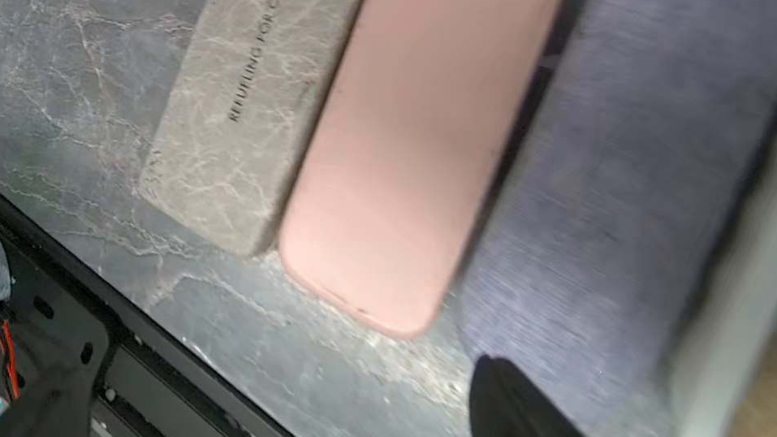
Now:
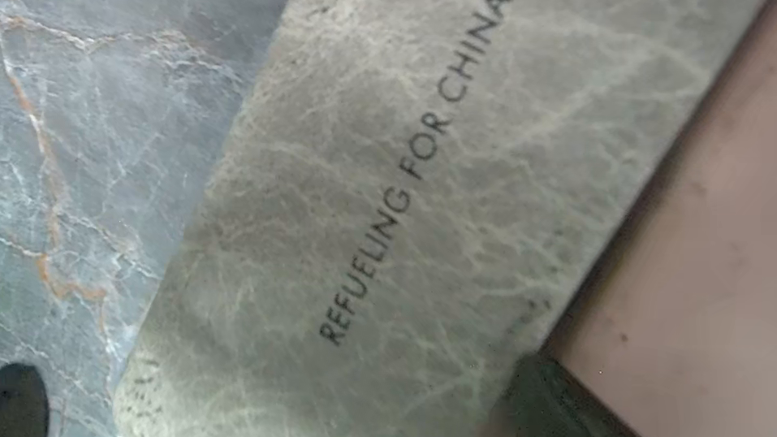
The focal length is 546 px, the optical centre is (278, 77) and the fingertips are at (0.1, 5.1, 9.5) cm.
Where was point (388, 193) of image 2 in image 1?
[253, 50]
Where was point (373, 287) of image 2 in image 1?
[249, 92]
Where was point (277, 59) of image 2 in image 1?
[208, 3]
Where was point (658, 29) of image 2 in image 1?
out of view
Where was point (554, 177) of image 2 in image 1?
[310, 30]
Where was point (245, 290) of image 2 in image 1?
[198, 105]
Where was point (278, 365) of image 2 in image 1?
[212, 137]
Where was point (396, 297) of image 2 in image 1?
[258, 93]
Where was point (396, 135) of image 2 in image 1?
[254, 25]
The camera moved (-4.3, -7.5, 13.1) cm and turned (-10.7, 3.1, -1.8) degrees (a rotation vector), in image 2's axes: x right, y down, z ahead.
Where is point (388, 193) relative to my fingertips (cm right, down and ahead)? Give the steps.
Match in image 1: (253, 50)
Lens distortion: small
Without the rotation = (253, 50) rotated by (10.7, -3.1, 1.8) degrees = (225, -56)
Disparity in y = -56 - 193 = -249 px
Pixels from centre = -56 - 77 = -133 px
Depth = (focal length * move down - pixels from centre * move ahead) / disparity = (546 * (-7.5) - (-133) * 13.1) / (-249) = (-4095 - (-1742.3)) / (-249) = -2352.7 / (-249) = 9.4 cm
Right of the camera = (x - centre x) * depth / focal length = (388 - 278) * 9.4 / 546 = 1.9 cm
Down from the camera = (y - centre y) * depth / focal length = (193 - 77) * 9.4 / 546 = 2.0 cm
From the fingertips = (right, down, depth) - fingertips = (1.9, 2.0, 9.4) - (0.1, 5.1, 9.5) = (1.8, -3.1, -0.1) cm
Between the fingers? no
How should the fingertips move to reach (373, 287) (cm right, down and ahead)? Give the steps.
Match in image 1: (249, 92)
Lens distortion: small
Without the rotation = (249, 92) rotated by (10.7, -3.1, 1.8) degrees = (220, -12)
Disparity in y = -12 - 287 = -299 px
Pixels from centre = -12 - 77 = -89 px
Depth = (focal length * move down - pixels from centre * move ahead) / disparity = (546 * (-7.5) - (-89) * 13.1) / (-299) = (-4095 - (-1165.9)) / (-299) = -2929.1 / (-299) = 9.8 cm
Right of the camera ~ 1.7 cm
Down from the camera ~ 3.5 cm
From the fingertips = (right, down, depth) - fingertips = (1.7, 3.5, 9.8) - (0.1, 5.1, 9.5) = (1.6, -1.6, 0.3) cm
Between the fingers? maybe
